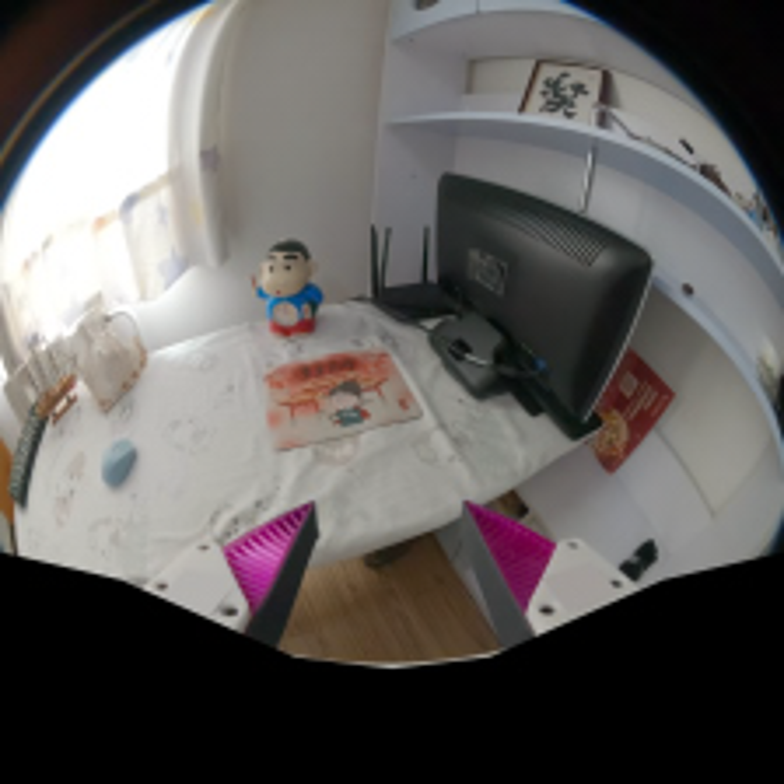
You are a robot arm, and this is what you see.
The breadth of the magazine is about 26 cm.
Of the white desk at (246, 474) and the cartoon figurine, the camera is closer to the white desk.
When the magazine and the black monitor are compared by camera distance, the farther is the magazine.
The range from the camera to the red booklet is 53 cm.
